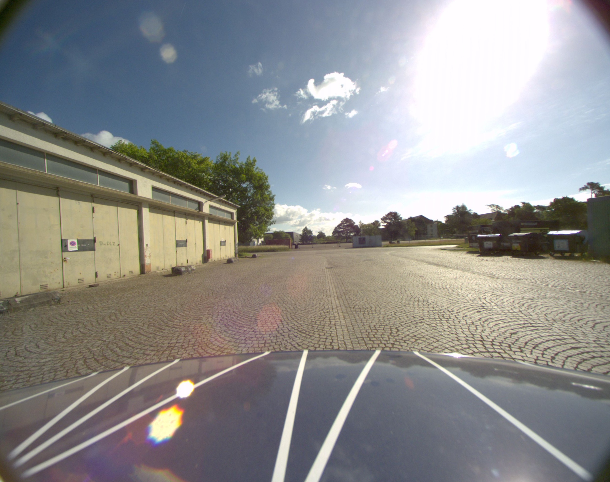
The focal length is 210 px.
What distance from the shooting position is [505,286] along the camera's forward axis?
23.0 ft

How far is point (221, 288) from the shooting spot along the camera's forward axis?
7978mm

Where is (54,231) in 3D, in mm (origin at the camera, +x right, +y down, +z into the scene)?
(-8790, -407, 7494)

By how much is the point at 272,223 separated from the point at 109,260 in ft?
73.7

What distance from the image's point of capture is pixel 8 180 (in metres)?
6.42

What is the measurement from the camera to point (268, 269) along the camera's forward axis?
43.5ft

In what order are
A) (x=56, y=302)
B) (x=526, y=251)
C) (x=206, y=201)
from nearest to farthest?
(x=56, y=302)
(x=526, y=251)
(x=206, y=201)

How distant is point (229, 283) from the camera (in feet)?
29.3

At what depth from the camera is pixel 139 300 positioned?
6.49 m

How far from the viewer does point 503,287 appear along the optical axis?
692 cm

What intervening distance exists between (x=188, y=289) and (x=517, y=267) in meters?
14.6

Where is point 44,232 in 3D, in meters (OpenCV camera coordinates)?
(-8.82, -0.36, 7.21)

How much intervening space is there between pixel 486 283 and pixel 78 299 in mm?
13378

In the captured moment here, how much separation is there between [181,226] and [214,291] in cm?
892

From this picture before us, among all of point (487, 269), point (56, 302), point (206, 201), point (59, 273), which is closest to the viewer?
point (56, 302)

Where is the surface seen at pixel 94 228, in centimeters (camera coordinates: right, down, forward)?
(-868, -62, 880)

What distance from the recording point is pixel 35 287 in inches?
273

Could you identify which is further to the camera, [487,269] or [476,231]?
[476,231]

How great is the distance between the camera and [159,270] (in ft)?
40.1

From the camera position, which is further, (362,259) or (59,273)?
(362,259)

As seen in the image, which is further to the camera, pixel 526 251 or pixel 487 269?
pixel 526 251

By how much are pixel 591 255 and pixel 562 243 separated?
5.53 ft

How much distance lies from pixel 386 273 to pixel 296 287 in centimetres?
456
